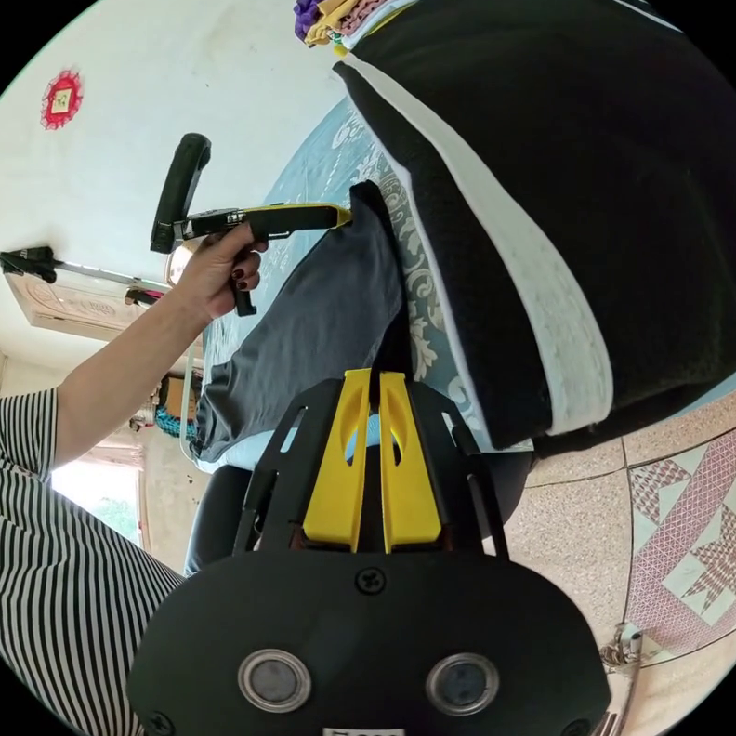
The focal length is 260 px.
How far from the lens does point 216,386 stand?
946mm

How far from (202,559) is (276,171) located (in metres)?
1.50

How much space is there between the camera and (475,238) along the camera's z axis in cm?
6.9

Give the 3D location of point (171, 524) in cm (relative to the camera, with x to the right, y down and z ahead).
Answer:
(-293.1, 225.5, 277.5)

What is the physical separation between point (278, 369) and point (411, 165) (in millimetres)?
479

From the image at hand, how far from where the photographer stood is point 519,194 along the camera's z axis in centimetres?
6.7

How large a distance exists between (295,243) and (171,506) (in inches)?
168.12

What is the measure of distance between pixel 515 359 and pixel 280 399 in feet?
1.55

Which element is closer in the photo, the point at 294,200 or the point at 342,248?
the point at 342,248

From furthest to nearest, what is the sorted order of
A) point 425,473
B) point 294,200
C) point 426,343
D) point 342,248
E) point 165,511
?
point 165,511 > point 294,200 > point 342,248 > point 426,343 > point 425,473

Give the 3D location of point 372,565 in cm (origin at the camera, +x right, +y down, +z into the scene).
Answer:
(0.1, 4.1, 4.5)

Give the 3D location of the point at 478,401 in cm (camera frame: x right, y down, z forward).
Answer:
(3.0, 0.9, 6.6)

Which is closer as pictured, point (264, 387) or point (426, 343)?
point (426, 343)

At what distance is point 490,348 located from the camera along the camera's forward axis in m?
0.06

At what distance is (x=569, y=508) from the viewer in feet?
1.98

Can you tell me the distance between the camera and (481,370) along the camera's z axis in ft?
0.21

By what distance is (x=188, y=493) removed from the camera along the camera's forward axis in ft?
10.38

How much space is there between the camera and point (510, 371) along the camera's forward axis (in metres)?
0.06

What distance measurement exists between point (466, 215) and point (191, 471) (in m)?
4.61

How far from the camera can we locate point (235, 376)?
808mm

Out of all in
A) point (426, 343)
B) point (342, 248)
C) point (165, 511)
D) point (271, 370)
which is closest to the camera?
point (426, 343)

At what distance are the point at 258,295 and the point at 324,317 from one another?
493mm
